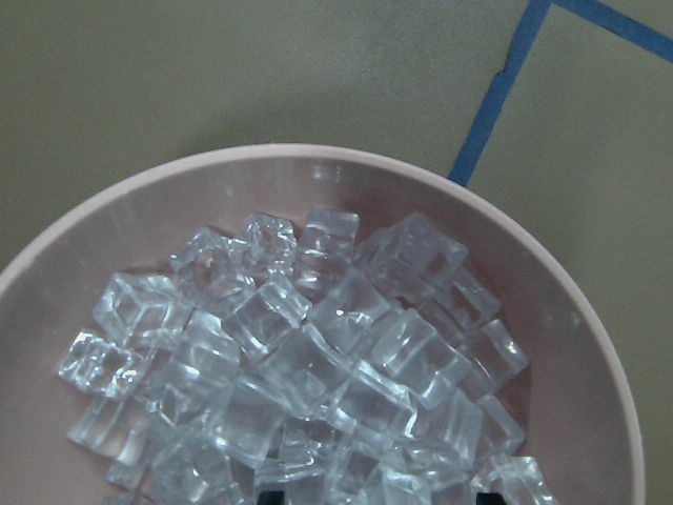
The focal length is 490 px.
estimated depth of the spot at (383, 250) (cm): 17
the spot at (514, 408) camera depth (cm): 18
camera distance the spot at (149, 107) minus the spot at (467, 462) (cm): 5
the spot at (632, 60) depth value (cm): 23
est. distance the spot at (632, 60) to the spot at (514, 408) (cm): 17
